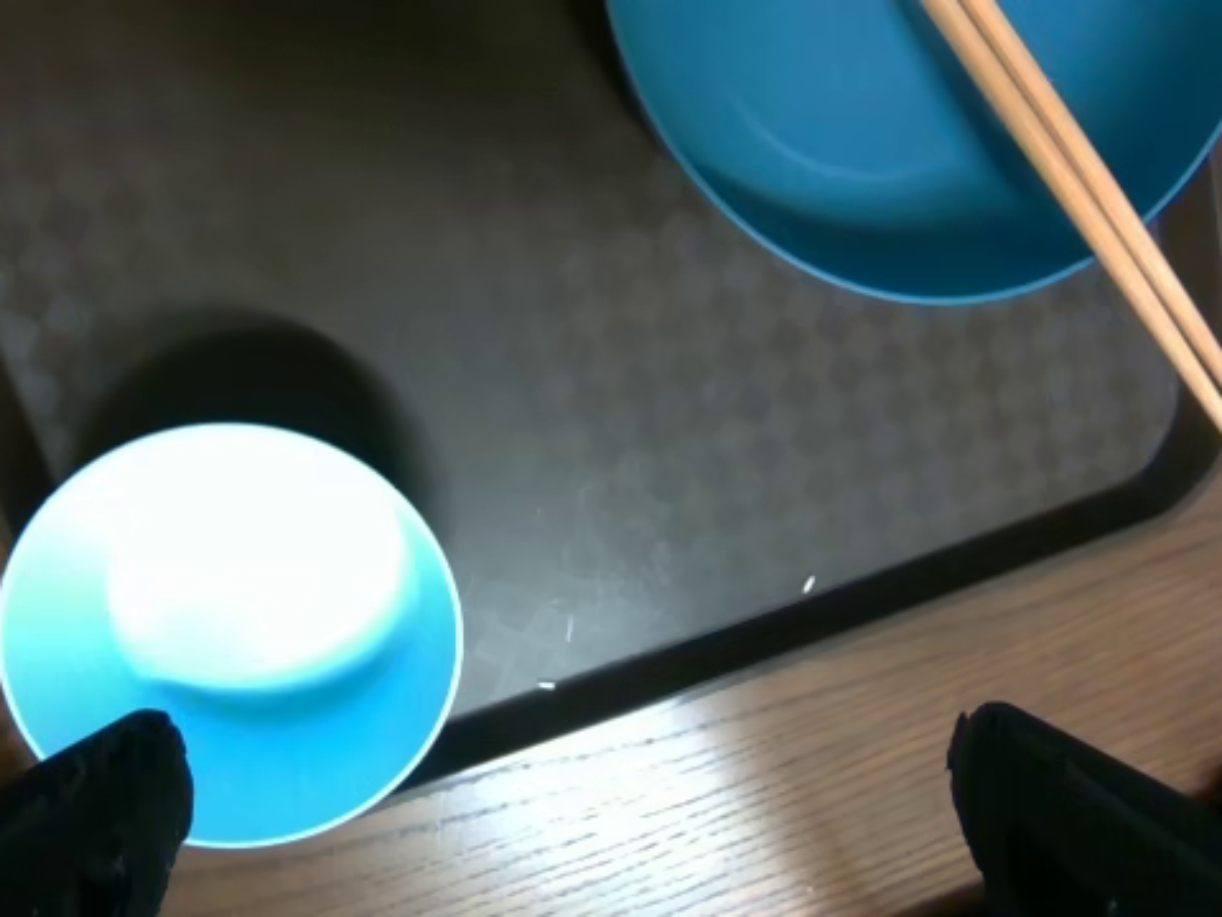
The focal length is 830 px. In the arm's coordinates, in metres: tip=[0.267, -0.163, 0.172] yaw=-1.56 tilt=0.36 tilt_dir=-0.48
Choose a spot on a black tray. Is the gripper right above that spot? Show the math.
Black tray: at (339, 199)
Where the gripper would land: (463, 488)
Offset right in the picture ≈ -0.036 m
Offset up in the picture ≈ 0.089 m
Picture right, in the arm's axes = (cos(yaw), sin(yaw)) = (cos(-1.56), sin(-1.56)) = (0.011, -1.000)
Picture up, in the arm's axes = (-sin(yaw), cos(yaw)) = (1.000, 0.011)
Move = offset right × picture right + offset up × picture up = -0.036 × (0.011, -1.000) + 0.089 × (1.000, 0.011) = (0.089, 0.037) m
Goal = tip + move = (0.267, -0.163) + (0.089, 0.037) = (0.356, -0.126) m
Length of the move = √(0.089² + 0.037²) = 0.096 m
Lined up (within 0.02 m)? 0.096 ≥ 0.02, so no
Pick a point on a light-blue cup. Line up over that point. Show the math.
Light-blue cup: at (227, 594)
Where the gripper would land: (463, 488)
Offset right in the picture ≈ -0.073 m
Offset up in the picture ≈ -0.032 m
Picture right, in the arm's axes = (cos(yaw), sin(yaw)) = (cos(-1.56), sin(-1.56)) = (0.011, -1.000)
Picture up, in the arm's axes = (-sin(yaw), cos(yaw)) = (1.000, 0.011)
Move = offset right × picture right + offset up × picture up = -0.073 × (0.011, -1.000) + (-0.032) × (1.000, 0.011) = (-0.033, 0.073) m
Goal = tip + move = (0.267, -0.163) + (-0.033, 0.073) = (0.234, -0.090) m
Length of the move = √((-0.033)² + 0.073²) = 0.080 m
Lined up before the move (within 0.02 m)? 0.080 ≥ 0.02, so no
